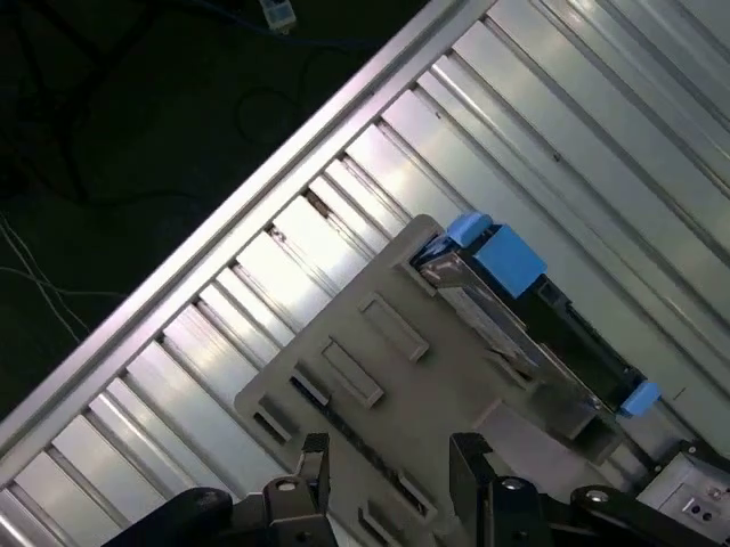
How far does the camera sit from the spot at (698,87)?
Answer: 0.357m
Which is further off, the spot at (295,524) or the spot at (226,136)?
Answer: the spot at (226,136)
The spot at (650,396) or the spot at (238,429), farther from camera?
Answer: the spot at (238,429)
Need depth of the spot at (415,470) from the camera.
Answer: 0.337m
please estimate depth for the spot at (621,377)
Answer: 0.195m
Can you estimate how far the spot at (698,87) is from the spot at (650,396)?
Answer: 0.303m
